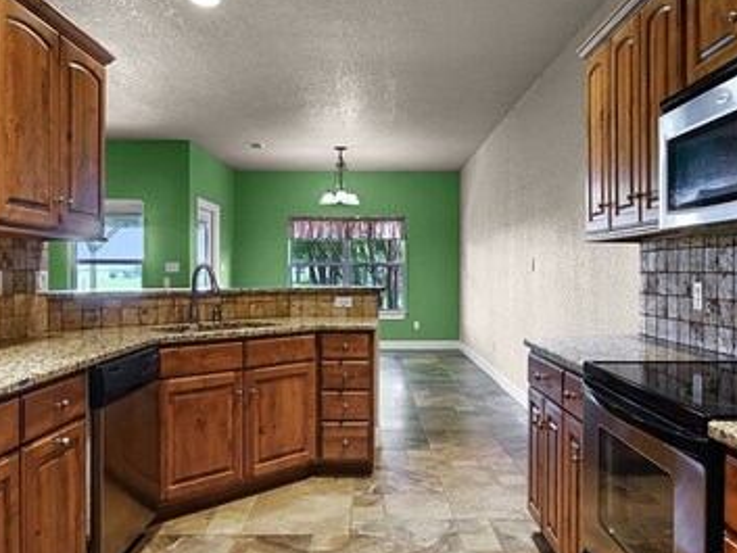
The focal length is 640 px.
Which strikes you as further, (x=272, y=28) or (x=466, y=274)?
(x=466, y=274)

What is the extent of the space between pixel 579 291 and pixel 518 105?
90.8 inches

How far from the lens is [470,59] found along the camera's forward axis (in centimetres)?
463

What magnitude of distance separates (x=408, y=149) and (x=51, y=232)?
228 inches

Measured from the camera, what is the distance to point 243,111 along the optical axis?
6.16 metres

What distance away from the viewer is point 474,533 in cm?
292

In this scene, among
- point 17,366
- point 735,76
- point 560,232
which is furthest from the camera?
point 560,232

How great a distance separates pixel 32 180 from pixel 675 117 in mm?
2346

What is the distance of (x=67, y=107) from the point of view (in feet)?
9.24

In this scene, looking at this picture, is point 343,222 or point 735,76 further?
point 343,222

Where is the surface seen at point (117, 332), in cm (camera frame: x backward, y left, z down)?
(-327, 127, 29)

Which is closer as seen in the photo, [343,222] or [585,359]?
[585,359]

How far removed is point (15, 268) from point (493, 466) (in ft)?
9.29

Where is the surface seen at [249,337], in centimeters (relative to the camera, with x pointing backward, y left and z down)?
(-336, 62, 32)

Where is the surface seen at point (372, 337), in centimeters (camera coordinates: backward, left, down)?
(-387, -3, 37)

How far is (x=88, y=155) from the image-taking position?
3019 mm

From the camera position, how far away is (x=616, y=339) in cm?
293

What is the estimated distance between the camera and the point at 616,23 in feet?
8.60

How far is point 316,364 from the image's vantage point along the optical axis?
12.3ft

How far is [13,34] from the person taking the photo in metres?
2.40

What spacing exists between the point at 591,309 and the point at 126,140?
5705 mm

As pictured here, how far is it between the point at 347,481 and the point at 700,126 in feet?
8.74

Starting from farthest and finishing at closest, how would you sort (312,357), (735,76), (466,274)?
1. (466,274)
2. (312,357)
3. (735,76)
